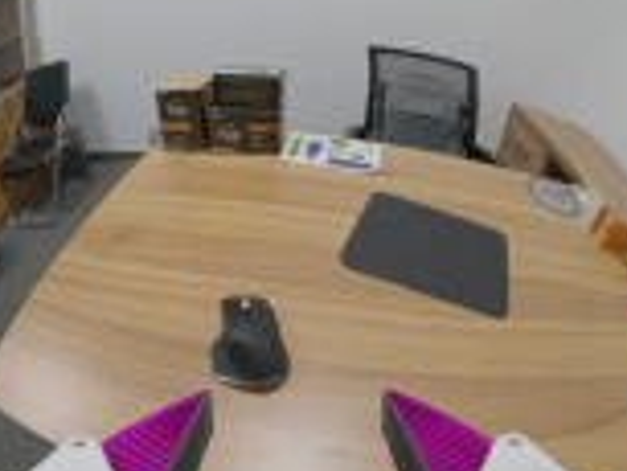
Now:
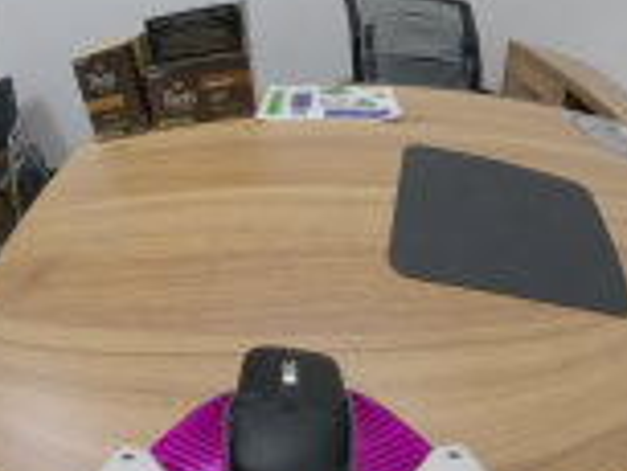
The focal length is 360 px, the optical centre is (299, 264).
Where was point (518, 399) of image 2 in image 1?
[395, 339]
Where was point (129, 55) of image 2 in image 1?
[199, 97]
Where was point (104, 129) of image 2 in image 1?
[171, 143]
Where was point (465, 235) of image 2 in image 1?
[390, 251]
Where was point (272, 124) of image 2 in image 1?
[290, 164]
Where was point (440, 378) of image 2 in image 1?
[351, 318]
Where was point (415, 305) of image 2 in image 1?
[348, 282]
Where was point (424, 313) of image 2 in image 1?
[351, 286]
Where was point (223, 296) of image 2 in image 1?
[245, 262]
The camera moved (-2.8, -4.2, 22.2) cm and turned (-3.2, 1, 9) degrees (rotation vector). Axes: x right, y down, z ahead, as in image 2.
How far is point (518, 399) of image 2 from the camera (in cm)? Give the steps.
Match in image 1: (395, 339)
Lens distortion: too large to triangulate
Depth ≈ 19.2 cm
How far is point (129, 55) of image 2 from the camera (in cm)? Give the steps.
Match in image 1: (199, 97)
Lens distortion: too large to triangulate
Depth ≈ 37.7 cm
